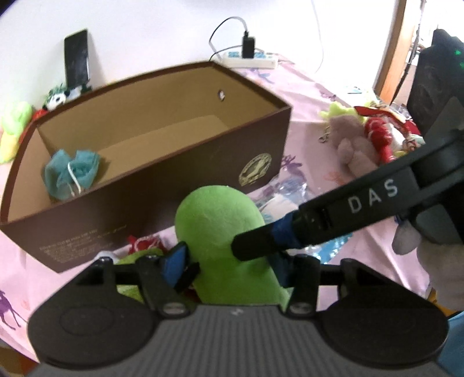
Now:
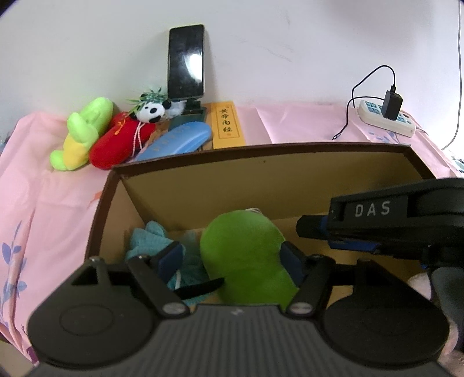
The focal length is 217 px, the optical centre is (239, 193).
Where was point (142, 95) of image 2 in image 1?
[50, 91]
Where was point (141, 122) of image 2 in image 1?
[51, 110]
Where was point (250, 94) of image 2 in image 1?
[129, 71]
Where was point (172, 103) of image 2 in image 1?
[71, 91]
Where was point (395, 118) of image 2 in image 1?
[253, 56]
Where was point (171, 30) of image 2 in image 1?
[65, 38]
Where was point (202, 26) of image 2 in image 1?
[86, 30]
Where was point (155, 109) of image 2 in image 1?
[59, 98]
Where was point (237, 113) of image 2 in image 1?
hidden
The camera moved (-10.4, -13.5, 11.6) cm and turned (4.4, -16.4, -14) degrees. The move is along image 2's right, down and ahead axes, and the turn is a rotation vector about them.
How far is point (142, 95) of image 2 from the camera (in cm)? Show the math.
Same point in image 1: (50, 91)
Lens distortion: too large to triangulate
Estimated depth ≈ 37.8 cm
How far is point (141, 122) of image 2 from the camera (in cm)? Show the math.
Same point in image 1: (51, 110)
Lens distortion: too large to triangulate
Estimated depth ≈ 37.6 cm
